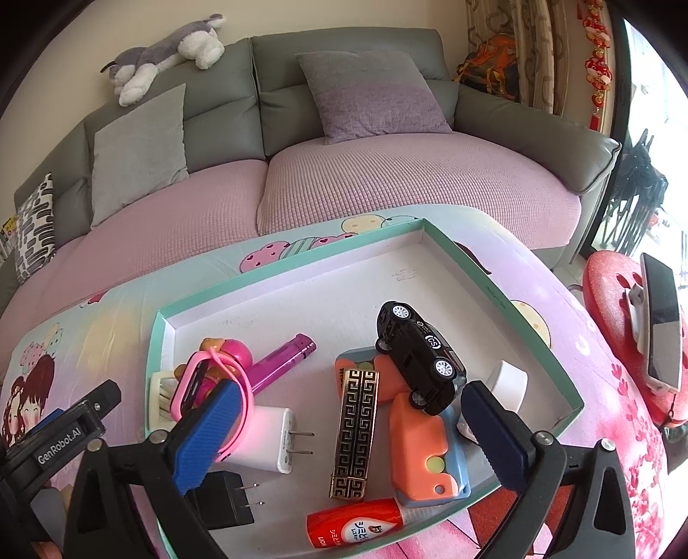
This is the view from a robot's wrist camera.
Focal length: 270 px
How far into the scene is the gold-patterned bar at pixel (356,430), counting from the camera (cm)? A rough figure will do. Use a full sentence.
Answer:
The estimated depth of the gold-patterned bar at pixel (356,430) from the camera is 13cm.
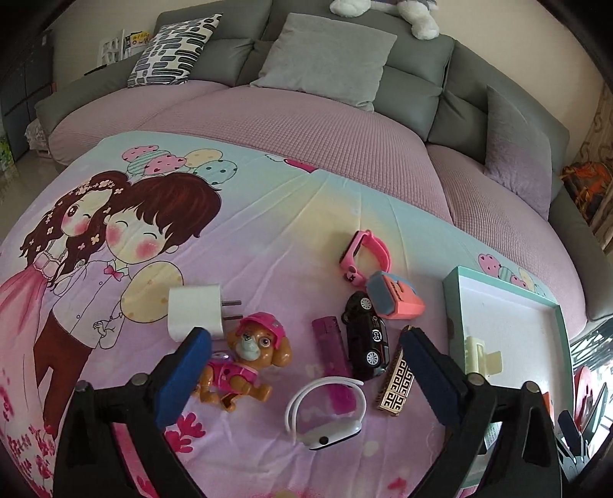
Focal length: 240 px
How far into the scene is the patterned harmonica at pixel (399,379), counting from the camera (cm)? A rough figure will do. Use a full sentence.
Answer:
The estimated depth of the patterned harmonica at pixel (399,379) from the camera is 16cm.
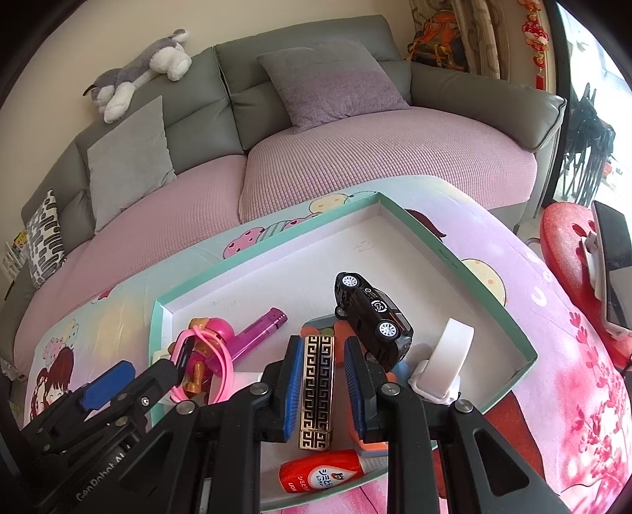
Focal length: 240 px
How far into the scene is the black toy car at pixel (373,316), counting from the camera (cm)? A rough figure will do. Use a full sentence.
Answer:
The estimated depth of the black toy car at pixel (373,316) from the camera is 14cm.
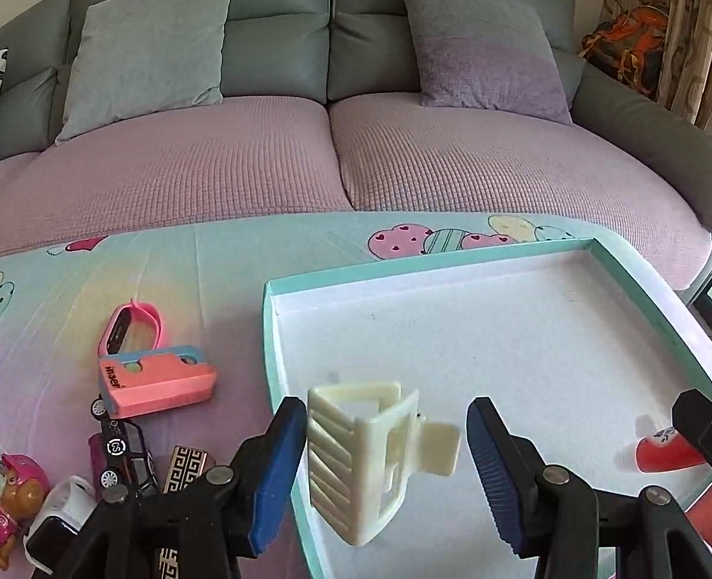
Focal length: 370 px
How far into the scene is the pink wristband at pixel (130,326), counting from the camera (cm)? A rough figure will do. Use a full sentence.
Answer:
The estimated depth of the pink wristband at pixel (130,326) from the camera is 24cm.
